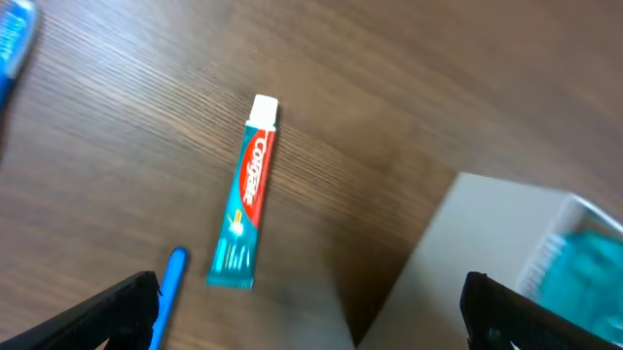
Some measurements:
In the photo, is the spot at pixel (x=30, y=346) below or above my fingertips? below
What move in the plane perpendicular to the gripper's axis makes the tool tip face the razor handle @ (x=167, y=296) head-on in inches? left by 4.0 inches and down by 4.1 inches
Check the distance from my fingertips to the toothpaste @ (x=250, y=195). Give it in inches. ~5.3 inches
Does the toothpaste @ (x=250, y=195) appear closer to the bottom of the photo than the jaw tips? no
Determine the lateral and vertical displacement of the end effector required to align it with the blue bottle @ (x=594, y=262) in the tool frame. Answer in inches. right by 6.0 inches and down by 1.7 inches
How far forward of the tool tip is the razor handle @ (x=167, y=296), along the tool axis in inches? ~3.6 inches
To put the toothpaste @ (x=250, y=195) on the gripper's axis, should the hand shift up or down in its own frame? down
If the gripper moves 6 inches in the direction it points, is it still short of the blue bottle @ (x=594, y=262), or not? no
